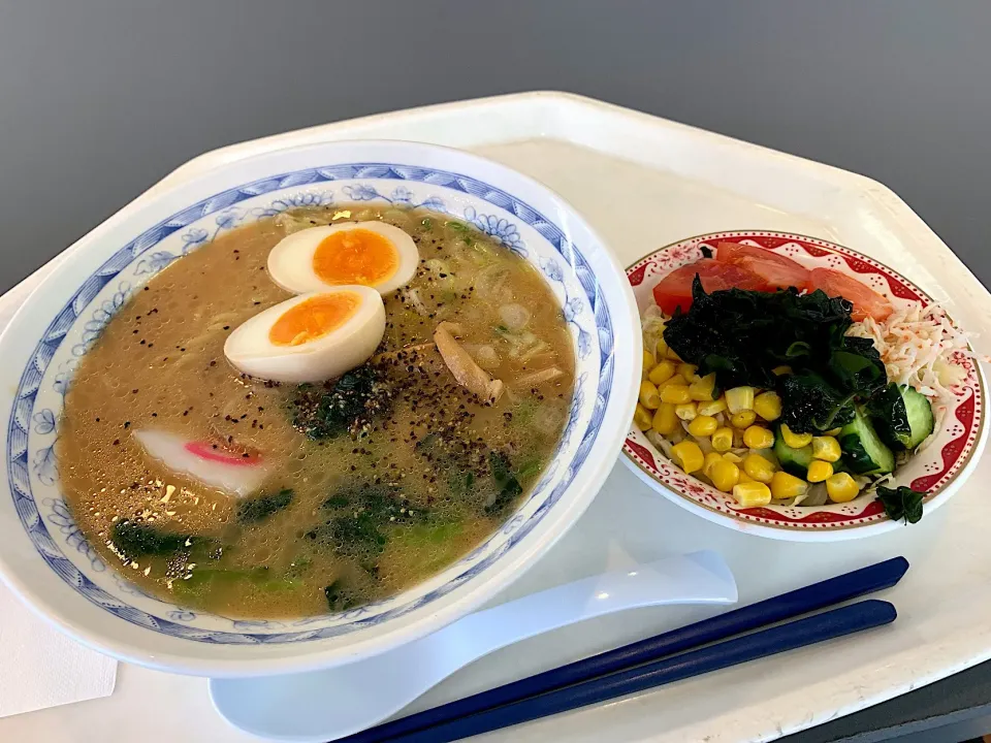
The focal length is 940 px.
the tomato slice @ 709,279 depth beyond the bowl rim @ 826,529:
7 centimetres
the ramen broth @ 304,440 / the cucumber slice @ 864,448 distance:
19 centimetres
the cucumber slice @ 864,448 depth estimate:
33 centimetres
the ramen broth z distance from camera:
32 centimetres
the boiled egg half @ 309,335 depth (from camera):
34 centimetres
